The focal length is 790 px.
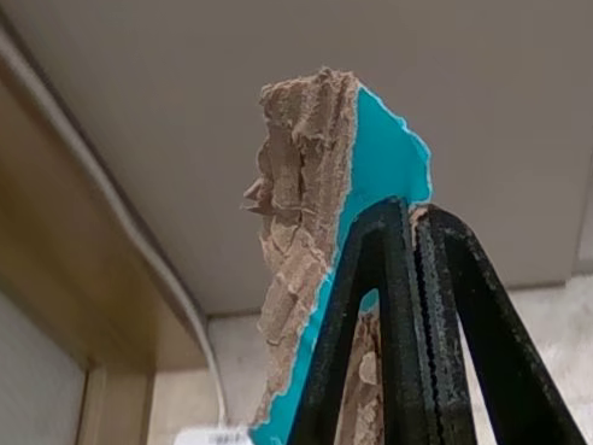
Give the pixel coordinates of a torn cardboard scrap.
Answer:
(307,167)

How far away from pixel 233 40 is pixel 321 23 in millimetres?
63

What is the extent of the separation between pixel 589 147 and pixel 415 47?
0.634ft

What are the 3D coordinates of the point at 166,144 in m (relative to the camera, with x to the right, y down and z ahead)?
(-0.105, -0.063, 0.649)

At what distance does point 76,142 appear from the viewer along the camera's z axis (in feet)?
1.916

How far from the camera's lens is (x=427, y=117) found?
623 mm

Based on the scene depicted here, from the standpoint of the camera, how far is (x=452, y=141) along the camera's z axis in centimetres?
64.4

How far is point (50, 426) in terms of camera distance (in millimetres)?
709

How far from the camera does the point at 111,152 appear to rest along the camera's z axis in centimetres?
65.7

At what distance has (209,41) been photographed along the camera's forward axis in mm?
559

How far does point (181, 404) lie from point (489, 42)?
522 millimetres

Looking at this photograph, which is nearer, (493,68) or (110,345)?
(493,68)

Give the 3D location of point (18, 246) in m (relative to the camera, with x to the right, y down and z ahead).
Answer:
(-0.228, 0.020, 0.658)

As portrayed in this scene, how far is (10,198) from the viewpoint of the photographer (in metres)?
0.628

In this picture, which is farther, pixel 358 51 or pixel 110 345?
pixel 110 345

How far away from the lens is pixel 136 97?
0.603 m

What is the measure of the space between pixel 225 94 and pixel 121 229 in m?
0.168
